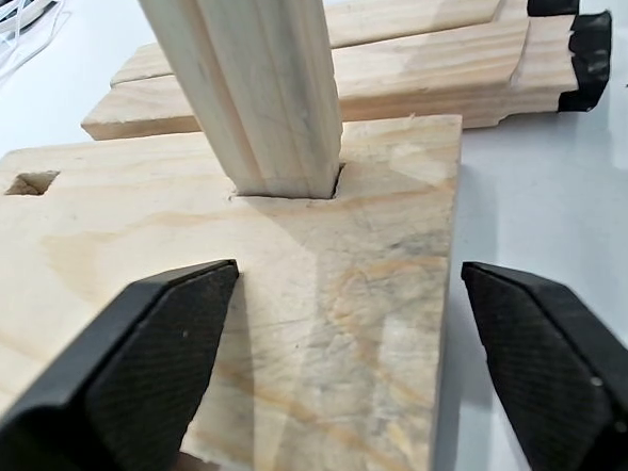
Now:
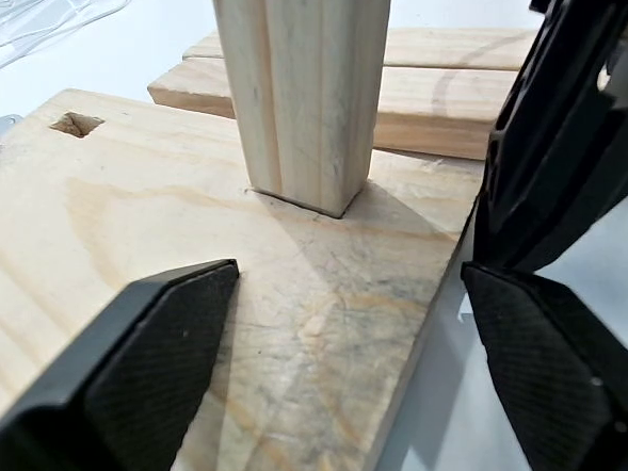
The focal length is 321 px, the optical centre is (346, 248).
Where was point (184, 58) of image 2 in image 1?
[113, 85]
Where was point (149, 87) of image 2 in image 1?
[83, 125]
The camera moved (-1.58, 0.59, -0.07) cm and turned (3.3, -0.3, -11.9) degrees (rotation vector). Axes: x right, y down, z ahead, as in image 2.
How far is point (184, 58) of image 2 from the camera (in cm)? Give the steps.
In image 1: (113, 85)
Lens distortion: small
With the camera's turn undone = (113, 85) rotated by (-3.3, 0.3, 11.9) degrees = (158, 66)
Shift in x = 158 - 184 = -26 px
Pixels from centre = 158 - 346 = -188 px
Depth = (focal length * move right - pixels from centre * move ahead) / shift = (321 * (-1.58) - (-188) * (-0.07)) / (-26) = (-507.18 - 13.16) / (-26) = -520.34 / (-26) = 20.0 cm
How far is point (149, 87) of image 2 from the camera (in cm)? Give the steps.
In image 1: (83, 125)
Lens distortion: small
With the camera's turn undone = (83, 125) rotated by (-3.3, 0.3, 11.9) degrees = (120, 97)
Shift in x = 120 - 149 = -29 px
Pixels from centre = 120 - 346 = -226 px
Depth = (focal length * move right - pixels from centre * move ahead) / shift = (321 * (-1.58) - (-226) * (-0.07)) / (-29) = (-507.18 - 15.82) / (-29) = -523 / (-29) = 18.0 cm
